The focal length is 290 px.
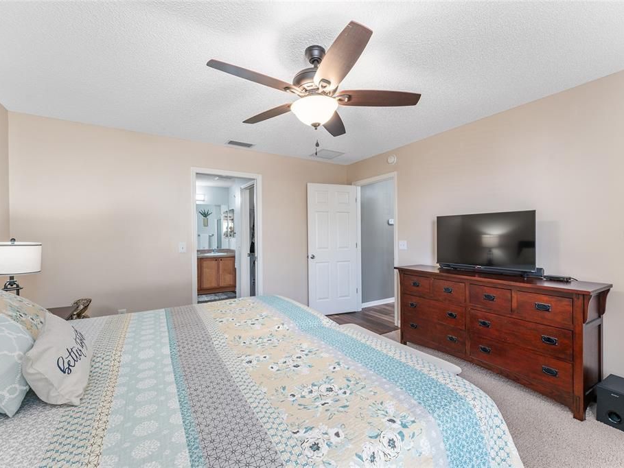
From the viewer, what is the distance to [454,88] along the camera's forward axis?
2.43m

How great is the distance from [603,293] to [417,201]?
2.03 m

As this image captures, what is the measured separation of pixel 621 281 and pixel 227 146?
422 centimetres

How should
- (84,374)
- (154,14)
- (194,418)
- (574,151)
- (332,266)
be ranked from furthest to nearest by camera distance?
(332,266), (574,151), (154,14), (84,374), (194,418)

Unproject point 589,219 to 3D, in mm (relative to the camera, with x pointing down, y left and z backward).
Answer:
(-119, -2249, -2355)

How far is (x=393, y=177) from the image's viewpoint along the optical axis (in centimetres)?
416

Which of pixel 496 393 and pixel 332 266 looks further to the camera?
pixel 332 266

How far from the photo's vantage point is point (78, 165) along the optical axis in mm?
3141

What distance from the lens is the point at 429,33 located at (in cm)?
178

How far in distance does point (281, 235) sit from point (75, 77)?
9.31 ft

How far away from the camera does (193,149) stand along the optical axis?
376 centimetres

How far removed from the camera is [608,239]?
88.8 inches

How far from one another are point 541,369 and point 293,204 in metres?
3.42

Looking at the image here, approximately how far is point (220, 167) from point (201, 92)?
4.98 ft

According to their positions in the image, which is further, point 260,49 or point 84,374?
point 260,49

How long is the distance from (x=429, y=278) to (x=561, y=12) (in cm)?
222

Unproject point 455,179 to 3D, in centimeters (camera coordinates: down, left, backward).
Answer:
(-63, -166, -336)

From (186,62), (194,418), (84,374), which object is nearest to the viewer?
(194,418)

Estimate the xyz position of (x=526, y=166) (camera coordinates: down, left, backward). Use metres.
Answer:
(-0.64, -2.02, -2.74)

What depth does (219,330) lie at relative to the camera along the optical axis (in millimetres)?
1789

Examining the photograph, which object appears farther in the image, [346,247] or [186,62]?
[346,247]

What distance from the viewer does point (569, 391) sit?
2.07m

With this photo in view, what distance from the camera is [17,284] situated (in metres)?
2.31
